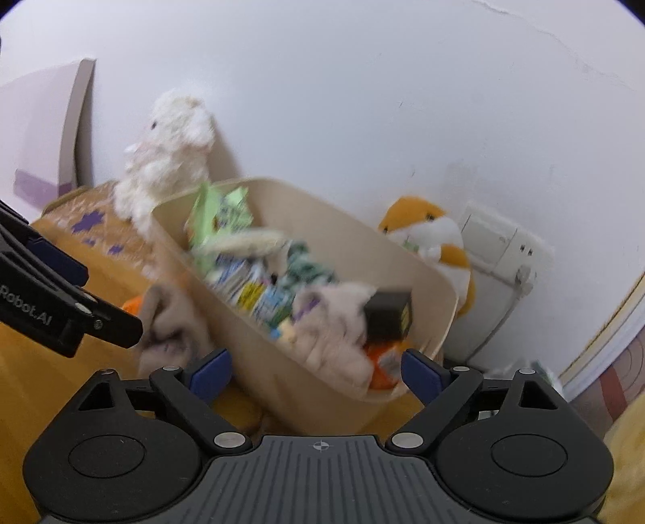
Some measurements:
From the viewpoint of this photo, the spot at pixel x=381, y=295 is 242mm away.
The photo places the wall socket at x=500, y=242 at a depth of 356mm.
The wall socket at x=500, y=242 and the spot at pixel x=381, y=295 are 237mm apart.
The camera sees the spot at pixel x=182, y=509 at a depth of 35mm.
